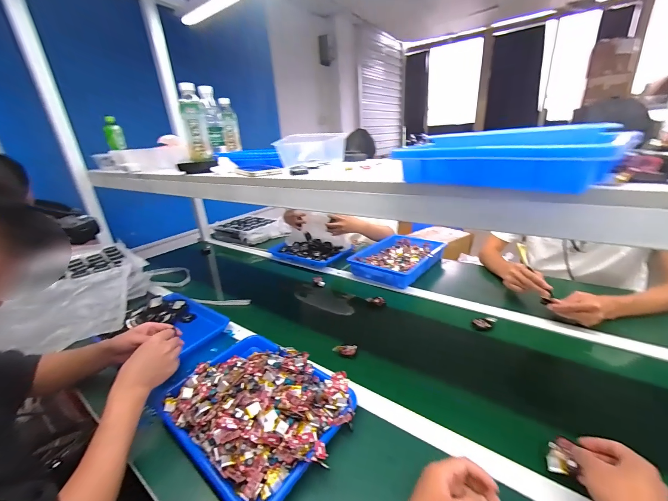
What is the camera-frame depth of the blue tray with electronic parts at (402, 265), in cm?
112.8
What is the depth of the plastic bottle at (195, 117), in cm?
79.2
